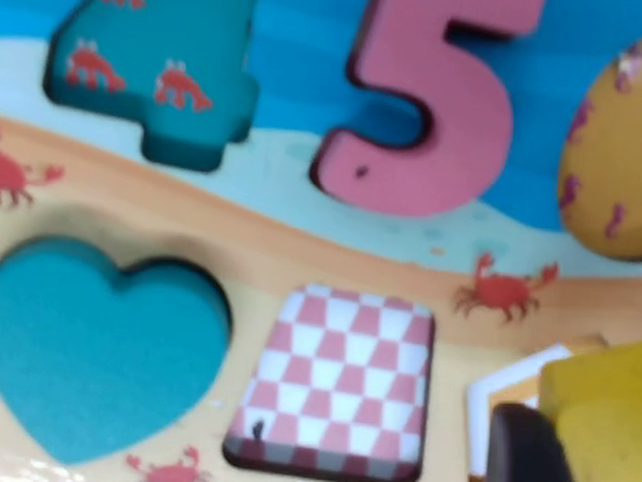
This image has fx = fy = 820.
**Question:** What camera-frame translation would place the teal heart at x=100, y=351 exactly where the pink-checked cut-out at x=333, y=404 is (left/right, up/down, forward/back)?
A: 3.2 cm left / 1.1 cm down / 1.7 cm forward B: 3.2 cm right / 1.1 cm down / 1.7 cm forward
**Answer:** B

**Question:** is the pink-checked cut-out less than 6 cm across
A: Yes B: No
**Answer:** A

